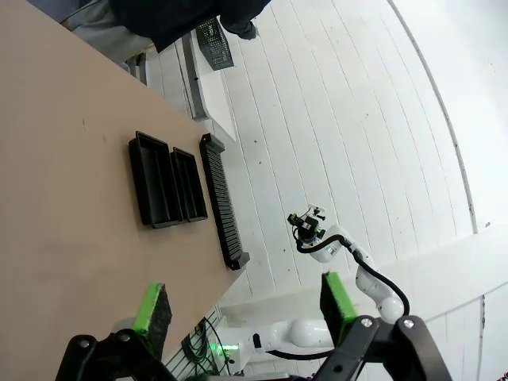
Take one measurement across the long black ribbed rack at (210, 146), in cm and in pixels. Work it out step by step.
Real size ≈ 46.7 cm
Edges: (207, 133), (239, 268)
Size in the image = √((239 − 207)² + (268 − 133)²) = 139 px
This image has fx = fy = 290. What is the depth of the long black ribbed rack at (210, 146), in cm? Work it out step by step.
Depth = focal length × real size ÷ size in the image = 290 × 46.7 ÷ 139 = 97.4 cm
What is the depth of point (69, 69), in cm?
36.2
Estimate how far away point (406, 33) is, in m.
1.98
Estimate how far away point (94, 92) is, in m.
0.43
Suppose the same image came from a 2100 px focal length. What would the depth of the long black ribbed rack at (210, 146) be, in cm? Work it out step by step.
Depth = focal length × real size ÷ size in the image = 2100 × 46.7 ÷ 139 = 705.5 cm
